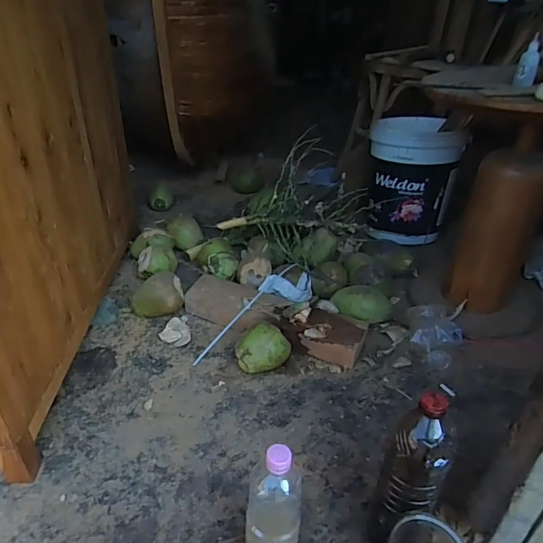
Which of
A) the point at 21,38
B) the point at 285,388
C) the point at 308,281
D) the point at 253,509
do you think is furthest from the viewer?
the point at 308,281

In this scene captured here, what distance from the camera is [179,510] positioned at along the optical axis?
717 mm

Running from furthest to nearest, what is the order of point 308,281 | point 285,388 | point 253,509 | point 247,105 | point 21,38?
point 247,105 → point 308,281 → point 285,388 → point 21,38 → point 253,509

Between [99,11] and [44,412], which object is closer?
[44,412]

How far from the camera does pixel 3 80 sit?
690 mm

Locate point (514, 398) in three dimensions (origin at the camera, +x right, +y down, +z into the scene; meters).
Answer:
(0.485, 0.258, 0.912)

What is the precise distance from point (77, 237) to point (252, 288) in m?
0.47

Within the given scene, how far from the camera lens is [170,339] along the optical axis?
3.481ft

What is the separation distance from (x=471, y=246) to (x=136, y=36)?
4.113 feet

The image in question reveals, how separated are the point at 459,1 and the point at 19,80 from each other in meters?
1.90

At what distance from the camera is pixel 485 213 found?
1.11 m

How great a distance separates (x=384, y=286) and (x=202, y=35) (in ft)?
3.43

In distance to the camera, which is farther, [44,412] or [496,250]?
[496,250]

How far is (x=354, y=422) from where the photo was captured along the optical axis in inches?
35.31

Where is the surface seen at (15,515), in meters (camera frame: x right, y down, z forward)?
(-0.440, 0.418, 0.687)

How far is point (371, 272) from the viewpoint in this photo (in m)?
1.21

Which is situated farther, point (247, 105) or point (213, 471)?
point (247, 105)

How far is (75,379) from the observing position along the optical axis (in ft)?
3.14

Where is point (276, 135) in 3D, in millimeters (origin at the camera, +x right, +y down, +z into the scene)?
(18, -716, 2420)

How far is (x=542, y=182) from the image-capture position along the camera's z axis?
1028mm

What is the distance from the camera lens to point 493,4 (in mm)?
1937

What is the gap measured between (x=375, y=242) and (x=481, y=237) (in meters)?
0.32

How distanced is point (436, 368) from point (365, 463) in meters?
0.32
